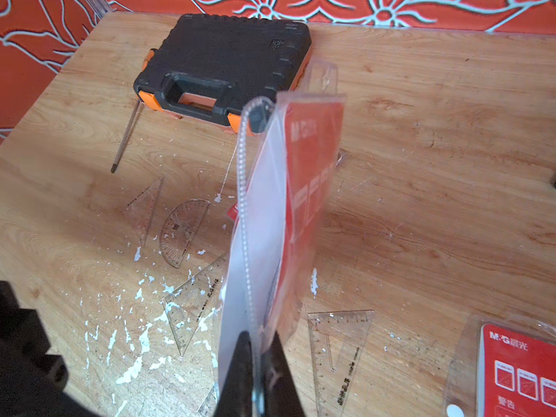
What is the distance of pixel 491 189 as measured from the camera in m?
0.318

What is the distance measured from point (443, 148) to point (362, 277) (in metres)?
0.191

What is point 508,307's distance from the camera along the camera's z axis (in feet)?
0.902

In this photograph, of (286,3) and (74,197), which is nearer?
(74,197)

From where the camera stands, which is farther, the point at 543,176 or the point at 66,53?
the point at 66,53

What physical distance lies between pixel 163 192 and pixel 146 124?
15.4 cm

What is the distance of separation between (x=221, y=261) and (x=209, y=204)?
84mm

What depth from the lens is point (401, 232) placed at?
0.316m

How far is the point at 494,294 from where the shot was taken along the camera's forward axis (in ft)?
0.919

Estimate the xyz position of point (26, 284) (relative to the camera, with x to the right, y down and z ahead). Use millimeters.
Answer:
(-395, 112, 376)

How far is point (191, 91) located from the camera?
0.415 metres

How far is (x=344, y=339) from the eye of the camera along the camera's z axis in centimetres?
28.6

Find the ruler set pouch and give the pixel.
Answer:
(296, 196)

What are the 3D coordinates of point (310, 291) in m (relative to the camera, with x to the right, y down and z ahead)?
(0.037, 0.090, 0.309)

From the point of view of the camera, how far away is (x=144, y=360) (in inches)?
12.18

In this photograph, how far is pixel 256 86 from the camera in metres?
0.371

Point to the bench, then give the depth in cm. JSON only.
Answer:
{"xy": [454, 133], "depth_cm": 35.0}

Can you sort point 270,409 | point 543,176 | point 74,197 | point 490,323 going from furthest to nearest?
point 74,197
point 543,176
point 490,323
point 270,409

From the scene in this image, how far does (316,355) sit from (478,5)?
0.525 m
